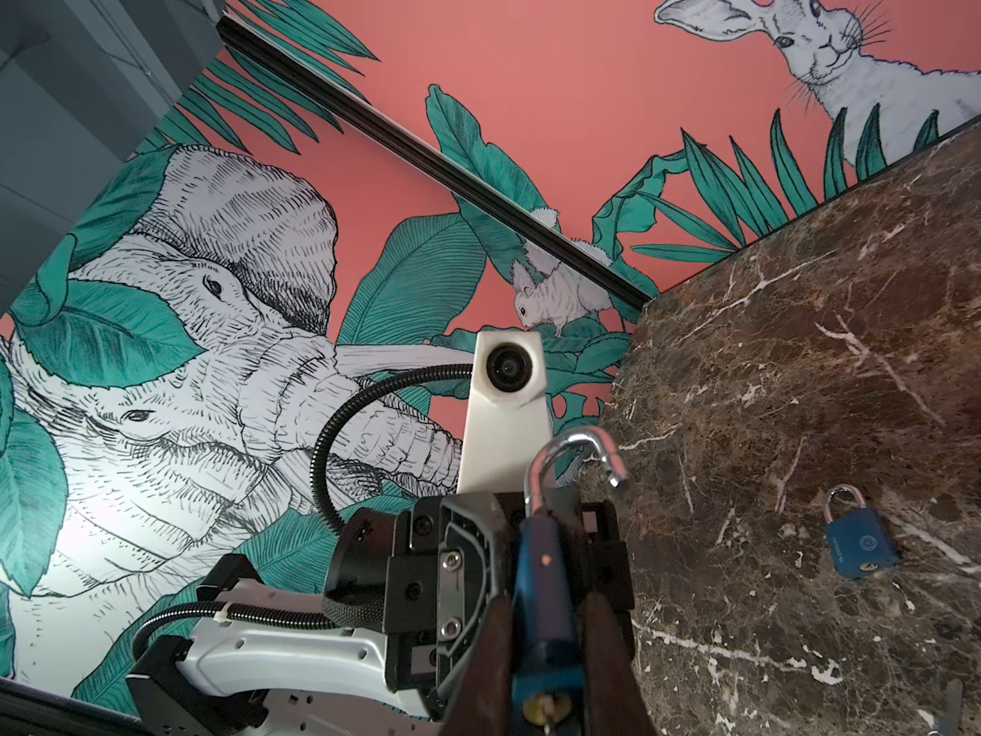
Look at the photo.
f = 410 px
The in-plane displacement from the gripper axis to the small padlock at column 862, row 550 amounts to 22 centimetres right and 14 centimetres down.
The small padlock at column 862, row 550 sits 28 centimetres from the camera.
